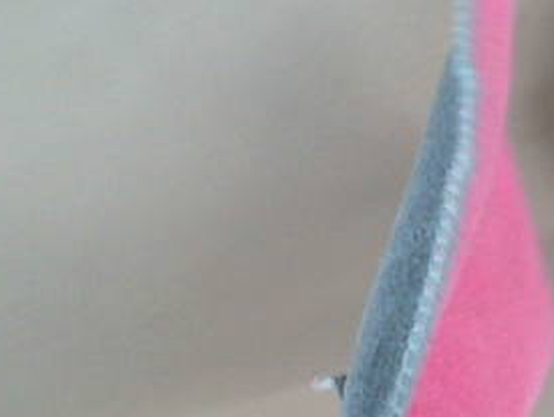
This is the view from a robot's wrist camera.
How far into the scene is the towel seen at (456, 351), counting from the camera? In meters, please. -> About 0.190 m.
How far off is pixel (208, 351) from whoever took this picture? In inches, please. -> About 21.4 in from the camera.
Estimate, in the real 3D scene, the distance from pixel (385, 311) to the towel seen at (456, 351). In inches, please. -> 1.4 in
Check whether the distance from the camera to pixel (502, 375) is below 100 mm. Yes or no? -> no
